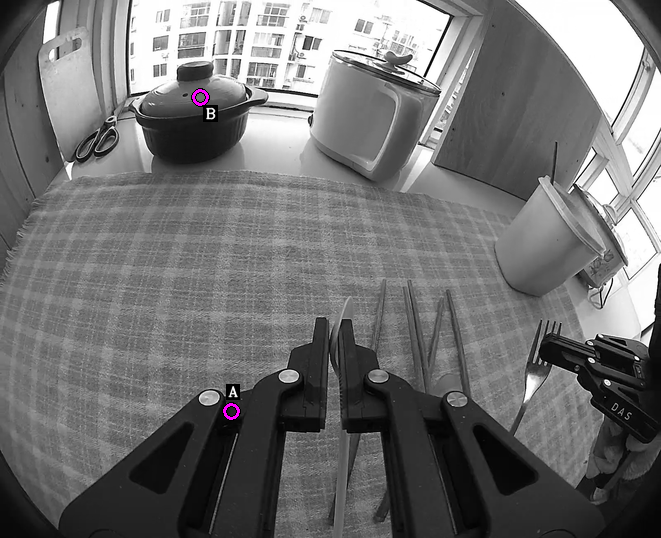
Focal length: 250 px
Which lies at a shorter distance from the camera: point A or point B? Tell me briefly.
Point A is in front.
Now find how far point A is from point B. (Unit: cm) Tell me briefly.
Roughly 30.3 centimetres in a straight line.
